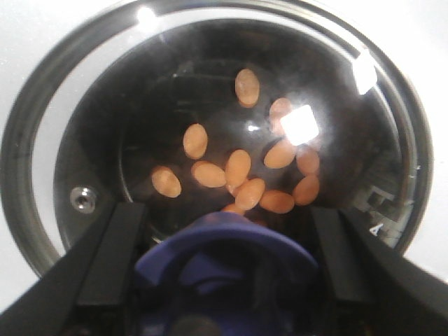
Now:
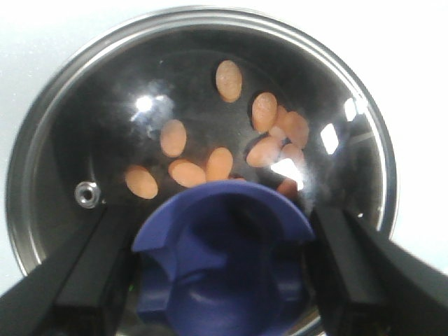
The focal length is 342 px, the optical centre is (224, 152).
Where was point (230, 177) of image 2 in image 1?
[248, 177]
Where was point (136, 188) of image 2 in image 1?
[161, 188]
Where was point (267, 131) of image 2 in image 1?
[284, 135]
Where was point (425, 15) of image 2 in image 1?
[436, 22]
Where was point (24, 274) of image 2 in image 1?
hidden
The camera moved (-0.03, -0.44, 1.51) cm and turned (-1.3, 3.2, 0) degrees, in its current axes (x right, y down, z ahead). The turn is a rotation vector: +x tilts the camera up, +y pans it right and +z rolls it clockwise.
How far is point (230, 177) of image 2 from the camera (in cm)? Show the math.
Same point in image 1: (248, 177)
Lens distortion: small
With the camera's turn undone = (248, 177) rotated by (1.3, -3.2, 0) degrees = (229, 169)
Disparity in y = 169 − 177 = -8 px, too small to triangulate
Depth by eye ≈ 23.3 cm
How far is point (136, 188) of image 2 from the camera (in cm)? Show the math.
Same point in image 1: (161, 188)
Lens distortion: small
With the camera's turn undone = (161, 188) rotated by (1.3, -3.2, 0) degrees = (141, 181)
Disparity in y = 181 − 188 = -7 px, too small to triangulate
Depth by eye ≈ 23.0 cm
